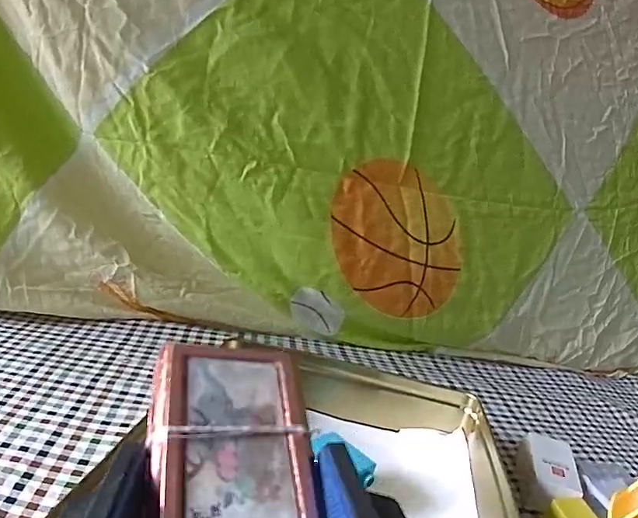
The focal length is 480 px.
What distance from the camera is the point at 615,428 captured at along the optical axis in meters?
0.440

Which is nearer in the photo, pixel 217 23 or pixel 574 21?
pixel 217 23

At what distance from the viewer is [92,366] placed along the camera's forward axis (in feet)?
1.207

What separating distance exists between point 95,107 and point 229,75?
0.432 feet

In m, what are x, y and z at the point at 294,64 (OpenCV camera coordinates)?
(-0.016, -0.186, 0.426)

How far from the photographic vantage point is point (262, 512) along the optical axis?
94 millimetres

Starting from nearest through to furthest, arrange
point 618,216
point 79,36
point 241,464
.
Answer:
point 241,464 → point 79,36 → point 618,216

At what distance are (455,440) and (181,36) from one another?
0.417m

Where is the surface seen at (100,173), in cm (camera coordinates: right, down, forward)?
(-21.0, -9.1, 43.0)

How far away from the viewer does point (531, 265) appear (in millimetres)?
527

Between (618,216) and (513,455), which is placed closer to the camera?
(513,455)

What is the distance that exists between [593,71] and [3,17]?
2.199 feet

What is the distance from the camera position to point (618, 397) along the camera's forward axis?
1.724 ft

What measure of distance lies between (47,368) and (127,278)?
0.140 m

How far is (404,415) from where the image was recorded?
0.342 m

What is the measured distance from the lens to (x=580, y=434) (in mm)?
411

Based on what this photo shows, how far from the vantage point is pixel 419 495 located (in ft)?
0.894
